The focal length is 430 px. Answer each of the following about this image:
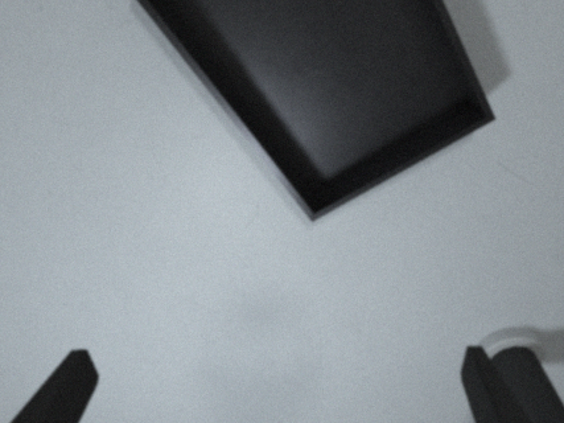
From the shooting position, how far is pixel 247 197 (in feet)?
1.51

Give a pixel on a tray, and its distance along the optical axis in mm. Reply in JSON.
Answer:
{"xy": [322, 69], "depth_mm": 383}

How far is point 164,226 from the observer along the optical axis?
19.14 inches

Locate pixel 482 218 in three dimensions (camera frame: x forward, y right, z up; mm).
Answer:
(463, 225, -8)

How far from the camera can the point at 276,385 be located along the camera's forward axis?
0.63 metres

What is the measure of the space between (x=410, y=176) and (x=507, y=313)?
0.833 feet

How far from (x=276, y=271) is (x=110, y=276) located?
200 mm

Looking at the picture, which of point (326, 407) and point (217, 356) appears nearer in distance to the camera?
point (217, 356)

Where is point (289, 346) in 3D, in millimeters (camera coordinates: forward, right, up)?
(583, 11, -185)

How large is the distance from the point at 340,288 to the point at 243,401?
261 mm

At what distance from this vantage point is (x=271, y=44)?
1.229 feet

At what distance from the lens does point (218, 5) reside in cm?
36.1

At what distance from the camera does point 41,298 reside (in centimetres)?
55.1

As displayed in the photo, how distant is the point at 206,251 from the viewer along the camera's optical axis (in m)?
0.50

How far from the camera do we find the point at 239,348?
1.928ft

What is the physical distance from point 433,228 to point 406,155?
12.0cm
